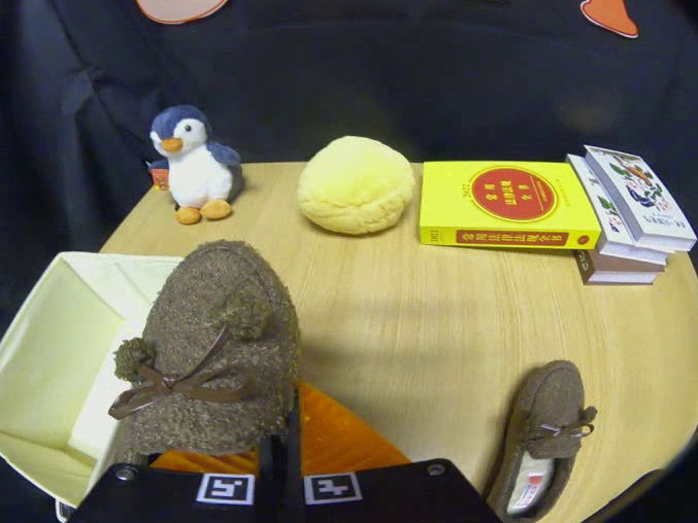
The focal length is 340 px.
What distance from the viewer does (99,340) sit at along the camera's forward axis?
329mm

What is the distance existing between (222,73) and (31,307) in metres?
0.651

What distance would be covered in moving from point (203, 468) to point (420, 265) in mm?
405

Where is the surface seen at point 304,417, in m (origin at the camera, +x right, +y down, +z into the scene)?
(-0.013, 0.065, 0.110)

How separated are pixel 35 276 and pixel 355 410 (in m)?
0.907

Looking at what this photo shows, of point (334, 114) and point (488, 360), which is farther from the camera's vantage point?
point (334, 114)

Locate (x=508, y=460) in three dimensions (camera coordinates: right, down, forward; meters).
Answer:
(0.161, 0.209, 0.235)

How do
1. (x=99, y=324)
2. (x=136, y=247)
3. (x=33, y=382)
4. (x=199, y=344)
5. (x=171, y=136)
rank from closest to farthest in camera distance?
(x=199, y=344), (x=33, y=382), (x=99, y=324), (x=171, y=136), (x=136, y=247)

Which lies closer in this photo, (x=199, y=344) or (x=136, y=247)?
(x=199, y=344)

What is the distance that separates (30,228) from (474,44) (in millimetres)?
1131

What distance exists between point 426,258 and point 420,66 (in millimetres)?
392

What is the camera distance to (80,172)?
2.263 ft

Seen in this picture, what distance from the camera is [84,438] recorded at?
0.263 meters

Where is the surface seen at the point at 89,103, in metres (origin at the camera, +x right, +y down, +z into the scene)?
(-0.679, -0.498, 0.616)

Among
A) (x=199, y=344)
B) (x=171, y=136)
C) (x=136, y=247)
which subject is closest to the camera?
(x=199, y=344)

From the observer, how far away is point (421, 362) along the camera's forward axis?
1.163 ft

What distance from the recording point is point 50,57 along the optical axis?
447 millimetres

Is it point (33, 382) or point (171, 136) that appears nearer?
point (33, 382)

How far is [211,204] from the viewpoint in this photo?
20.53 inches

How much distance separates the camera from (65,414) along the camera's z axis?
10.18 inches

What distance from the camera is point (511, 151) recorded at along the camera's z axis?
58.8cm

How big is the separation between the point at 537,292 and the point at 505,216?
0.405ft

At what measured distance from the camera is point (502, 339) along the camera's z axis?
362 mm
